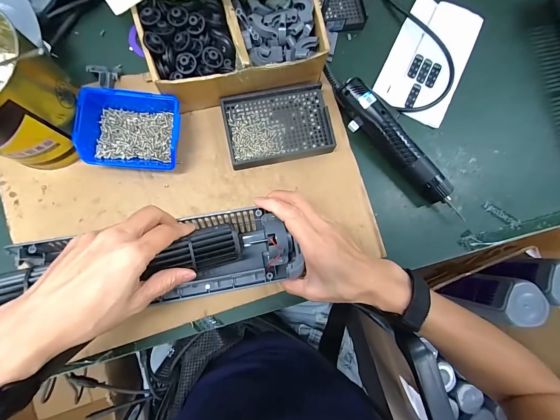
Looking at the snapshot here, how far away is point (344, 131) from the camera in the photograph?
1.231 feet

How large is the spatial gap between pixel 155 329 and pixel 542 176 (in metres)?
0.573

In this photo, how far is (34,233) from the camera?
323mm

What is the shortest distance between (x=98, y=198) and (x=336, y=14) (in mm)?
405

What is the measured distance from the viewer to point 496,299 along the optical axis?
19.17 inches

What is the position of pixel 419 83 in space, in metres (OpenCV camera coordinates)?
(0.202, -0.184, 0.394)

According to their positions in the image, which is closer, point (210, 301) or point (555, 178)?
point (210, 301)

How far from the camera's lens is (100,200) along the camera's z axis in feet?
1.096

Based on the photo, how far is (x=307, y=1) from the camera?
31.2cm

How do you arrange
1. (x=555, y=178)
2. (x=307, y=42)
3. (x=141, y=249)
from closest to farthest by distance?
(x=141, y=249) → (x=307, y=42) → (x=555, y=178)

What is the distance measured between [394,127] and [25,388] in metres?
0.428

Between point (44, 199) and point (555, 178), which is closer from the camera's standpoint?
point (44, 199)

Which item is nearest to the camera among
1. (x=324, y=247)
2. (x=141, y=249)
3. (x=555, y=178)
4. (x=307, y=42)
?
(x=141, y=249)

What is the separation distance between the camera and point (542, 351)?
646 mm

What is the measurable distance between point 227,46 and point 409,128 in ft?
0.877

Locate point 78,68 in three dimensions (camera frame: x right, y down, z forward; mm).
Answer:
(-262, -185, 354)

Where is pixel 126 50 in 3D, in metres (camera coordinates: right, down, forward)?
(-0.209, -0.217, 0.370)

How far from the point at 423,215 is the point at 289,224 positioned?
0.226m

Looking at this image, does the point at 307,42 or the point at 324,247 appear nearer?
the point at 324,247

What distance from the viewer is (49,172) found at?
0.335m

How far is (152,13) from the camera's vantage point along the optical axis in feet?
0.982

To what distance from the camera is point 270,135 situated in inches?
13.82

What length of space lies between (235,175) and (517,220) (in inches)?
15.72
